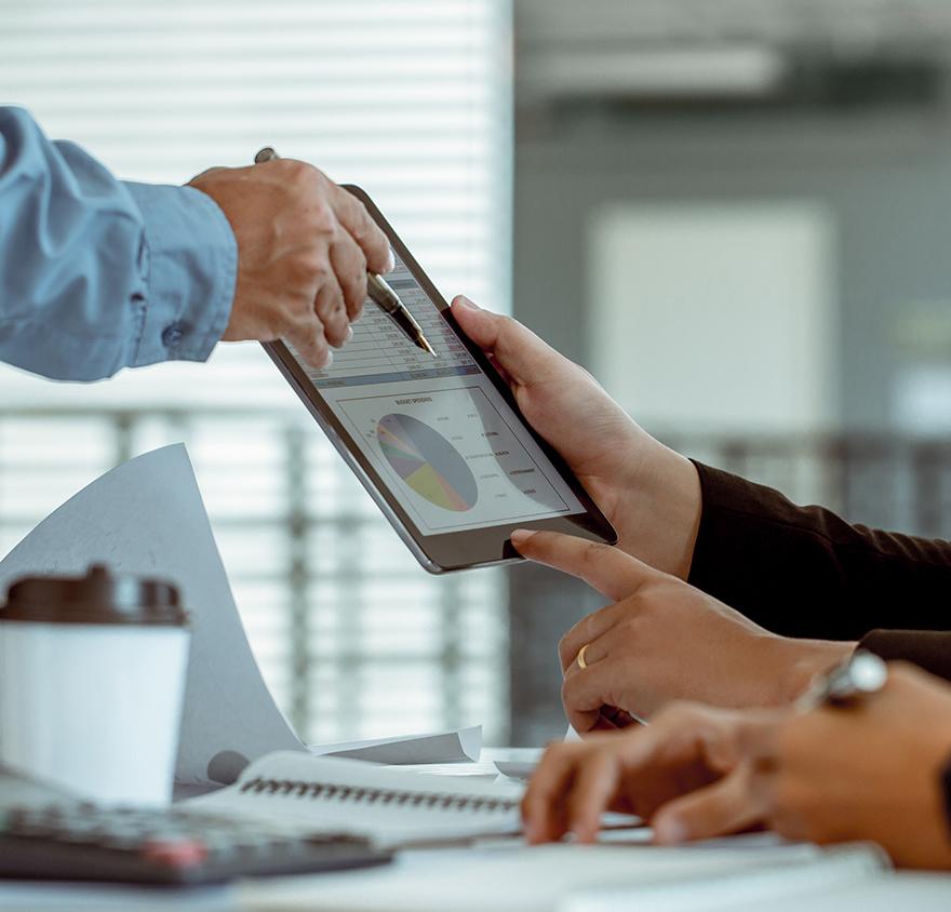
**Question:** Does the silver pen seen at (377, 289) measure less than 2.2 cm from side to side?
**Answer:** Yes

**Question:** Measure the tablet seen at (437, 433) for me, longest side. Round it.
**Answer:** 22 cm

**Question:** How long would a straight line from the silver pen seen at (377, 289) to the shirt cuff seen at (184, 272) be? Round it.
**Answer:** 16 cm

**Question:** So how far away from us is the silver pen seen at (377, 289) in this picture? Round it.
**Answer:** 119 cm

